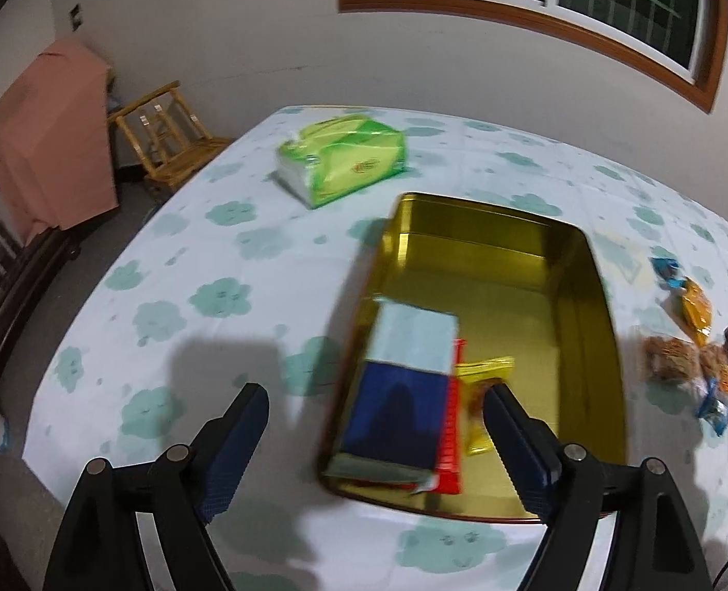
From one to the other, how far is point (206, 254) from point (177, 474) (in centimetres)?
28.6

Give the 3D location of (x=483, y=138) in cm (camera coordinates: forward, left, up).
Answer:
(45.2, -19.3, 25.9)

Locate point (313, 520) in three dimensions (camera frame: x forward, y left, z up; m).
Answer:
(0.156, 0.032, -0.136)

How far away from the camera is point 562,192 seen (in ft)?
1.166

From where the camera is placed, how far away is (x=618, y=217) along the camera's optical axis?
1.075ft

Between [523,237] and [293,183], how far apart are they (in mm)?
251

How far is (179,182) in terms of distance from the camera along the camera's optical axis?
1.078 metres

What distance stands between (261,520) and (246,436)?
120 mm

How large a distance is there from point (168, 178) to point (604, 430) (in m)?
1.460

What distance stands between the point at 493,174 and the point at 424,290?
0.760 feet

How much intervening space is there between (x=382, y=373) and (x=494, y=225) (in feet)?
0.565

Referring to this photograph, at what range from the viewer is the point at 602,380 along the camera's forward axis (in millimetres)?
170

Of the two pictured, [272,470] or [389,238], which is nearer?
[272,470]

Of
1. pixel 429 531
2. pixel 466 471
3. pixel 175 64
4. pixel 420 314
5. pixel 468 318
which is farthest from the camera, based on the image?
pixel 175 64

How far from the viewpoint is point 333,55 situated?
3.227ft

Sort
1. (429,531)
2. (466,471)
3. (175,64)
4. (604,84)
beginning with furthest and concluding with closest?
(175,64)
(604,84)
(466,471)
(429,531)

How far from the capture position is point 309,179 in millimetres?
314

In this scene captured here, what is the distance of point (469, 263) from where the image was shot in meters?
0.275

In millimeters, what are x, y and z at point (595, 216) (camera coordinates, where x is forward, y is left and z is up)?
(325, -300, 105)

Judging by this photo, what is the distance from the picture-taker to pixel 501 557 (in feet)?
0.430

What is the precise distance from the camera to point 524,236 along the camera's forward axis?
26.5cm

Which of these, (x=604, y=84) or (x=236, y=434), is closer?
(x=236, y=434)

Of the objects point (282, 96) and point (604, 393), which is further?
point (282, 96)
